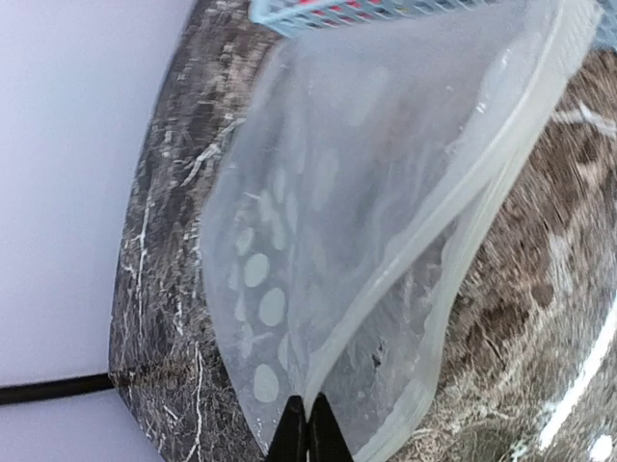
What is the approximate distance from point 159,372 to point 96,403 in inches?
11.87

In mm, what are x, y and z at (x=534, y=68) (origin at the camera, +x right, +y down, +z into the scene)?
(158, -110, 164)

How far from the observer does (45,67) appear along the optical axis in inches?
14.13

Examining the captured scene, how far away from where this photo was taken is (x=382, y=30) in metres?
0.227

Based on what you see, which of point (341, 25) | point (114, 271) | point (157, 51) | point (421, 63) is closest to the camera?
point (421, 63)

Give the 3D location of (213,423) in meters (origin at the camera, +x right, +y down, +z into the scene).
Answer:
(-0.108, 0.239, 0.358)

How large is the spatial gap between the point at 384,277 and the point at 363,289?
1.8 cm

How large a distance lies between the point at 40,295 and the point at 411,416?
24.22 inches

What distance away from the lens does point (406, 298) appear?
0.223 metres

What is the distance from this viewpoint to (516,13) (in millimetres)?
165

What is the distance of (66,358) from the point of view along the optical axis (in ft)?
1.761

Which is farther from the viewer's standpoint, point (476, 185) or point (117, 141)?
point (117, 141)

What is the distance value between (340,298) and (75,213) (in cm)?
48.8

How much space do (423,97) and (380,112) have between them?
0.122ft

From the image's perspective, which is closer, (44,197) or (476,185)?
(476,185)

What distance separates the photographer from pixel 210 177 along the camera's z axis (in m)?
0.375

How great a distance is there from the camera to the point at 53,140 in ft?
1.356

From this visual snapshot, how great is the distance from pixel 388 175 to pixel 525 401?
0.192 m

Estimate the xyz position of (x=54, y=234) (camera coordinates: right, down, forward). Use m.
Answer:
(-0.425, 0.004, 0.463)

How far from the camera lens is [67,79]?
394 mm

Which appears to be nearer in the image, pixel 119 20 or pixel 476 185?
pixel 476 185

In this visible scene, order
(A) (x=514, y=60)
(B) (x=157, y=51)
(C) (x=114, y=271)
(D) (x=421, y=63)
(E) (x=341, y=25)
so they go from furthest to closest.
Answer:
(C) (x=114, y=271) > (B) (x=157, y=51) > (E) (x=341, y=25) > (D) (x=421, y=63) > (A) (x=514, y=60)

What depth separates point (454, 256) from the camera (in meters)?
0.206
